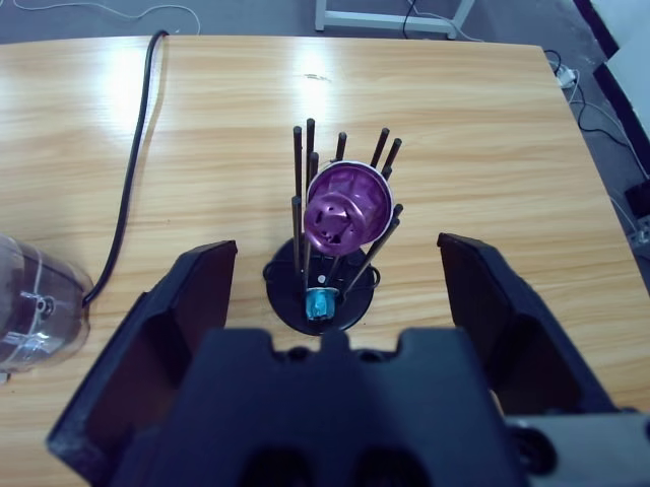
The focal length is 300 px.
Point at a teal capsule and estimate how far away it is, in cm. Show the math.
Pixel: (320, 301)
Endpoints: (306, 303), (335, 303)
Size in pixels = 335 − 306 = 29 px
Physical size ≈ 2.4 cm
Distance from the camera = focal length × physical size / size in pixels = 300 × 2.4 / 29 = 24.8 cm
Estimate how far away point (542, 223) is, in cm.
37.3
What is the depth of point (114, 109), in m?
0.35
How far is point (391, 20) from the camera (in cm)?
150.4
